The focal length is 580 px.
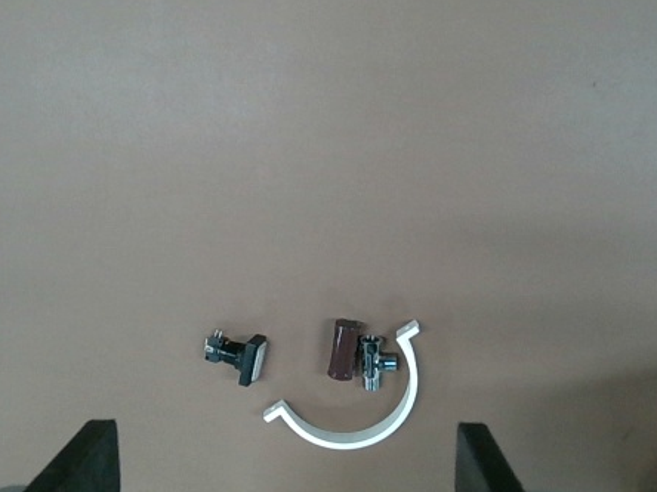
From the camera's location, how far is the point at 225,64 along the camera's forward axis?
1.938 feet

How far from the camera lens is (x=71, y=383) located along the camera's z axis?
661 mm

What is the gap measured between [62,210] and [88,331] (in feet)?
0.460

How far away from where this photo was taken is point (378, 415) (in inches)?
25.51

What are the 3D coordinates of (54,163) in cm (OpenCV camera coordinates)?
(-29.9, -9.0, 61.8)

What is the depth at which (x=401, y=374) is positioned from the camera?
0.637m

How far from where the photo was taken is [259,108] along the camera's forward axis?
59.7cm

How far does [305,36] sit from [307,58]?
0.022 metres

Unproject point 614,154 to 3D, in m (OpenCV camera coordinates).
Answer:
(0.293, -0.094, 0.587)

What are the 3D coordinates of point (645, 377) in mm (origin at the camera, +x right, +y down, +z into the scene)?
(345, 143, 625)

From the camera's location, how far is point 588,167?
0.590 m

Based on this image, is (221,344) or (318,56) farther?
(221,344)

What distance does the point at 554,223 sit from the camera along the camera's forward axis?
602 millimetres

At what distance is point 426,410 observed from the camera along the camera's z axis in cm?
64.3

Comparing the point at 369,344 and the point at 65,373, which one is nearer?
the point at 369,344

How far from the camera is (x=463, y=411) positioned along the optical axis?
64.1 centimetres

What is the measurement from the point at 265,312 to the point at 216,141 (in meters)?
0.194

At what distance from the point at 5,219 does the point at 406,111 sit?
0.456 metres

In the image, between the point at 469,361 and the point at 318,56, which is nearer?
the point at 318,56

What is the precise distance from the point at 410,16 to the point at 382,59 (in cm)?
5.0

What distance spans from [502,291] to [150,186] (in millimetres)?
396
